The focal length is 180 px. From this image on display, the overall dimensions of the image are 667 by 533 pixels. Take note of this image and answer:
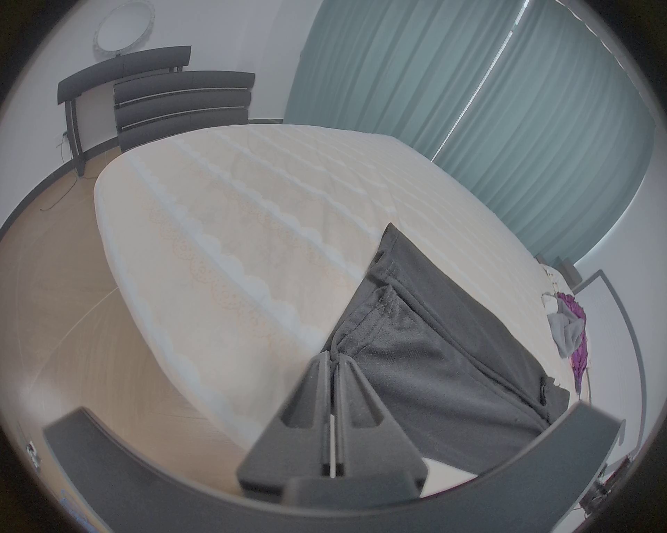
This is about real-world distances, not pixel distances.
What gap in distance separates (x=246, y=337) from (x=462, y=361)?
192mm

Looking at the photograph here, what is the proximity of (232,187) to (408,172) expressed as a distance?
527 mm

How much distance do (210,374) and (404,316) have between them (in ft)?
0.51

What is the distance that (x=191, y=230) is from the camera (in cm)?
13.2

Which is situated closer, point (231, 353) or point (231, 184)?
point (231, 353)

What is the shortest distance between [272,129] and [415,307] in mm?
465

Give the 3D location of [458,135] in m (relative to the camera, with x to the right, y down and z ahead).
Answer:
(0.955, -1.001, 1.006)

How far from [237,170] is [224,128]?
7.51 inches

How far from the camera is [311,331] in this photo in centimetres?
12.5

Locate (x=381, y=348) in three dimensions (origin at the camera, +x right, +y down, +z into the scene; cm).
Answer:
(3.5, 6.0, 12.3)

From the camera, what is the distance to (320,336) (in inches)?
4.91

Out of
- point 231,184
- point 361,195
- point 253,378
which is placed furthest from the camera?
point 361,195

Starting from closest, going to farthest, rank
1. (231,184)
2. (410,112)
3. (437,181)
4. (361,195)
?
1. (231,184)
2. (361,195)
3. (437,181)
4. (410,112)

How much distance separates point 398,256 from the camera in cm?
19.9

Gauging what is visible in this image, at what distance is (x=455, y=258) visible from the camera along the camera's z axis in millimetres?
277

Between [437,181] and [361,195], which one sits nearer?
[361,195]

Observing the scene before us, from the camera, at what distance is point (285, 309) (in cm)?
12.7

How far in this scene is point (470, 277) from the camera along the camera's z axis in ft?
0.87

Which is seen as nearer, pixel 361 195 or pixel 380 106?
pixel 361 195

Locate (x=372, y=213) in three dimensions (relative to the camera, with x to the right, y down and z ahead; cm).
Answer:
(5.7, -7.6, 25.1)

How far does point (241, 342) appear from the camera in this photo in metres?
0.10

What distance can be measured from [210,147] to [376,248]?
30.1 centimetres

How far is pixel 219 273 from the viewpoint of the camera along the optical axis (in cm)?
12.3
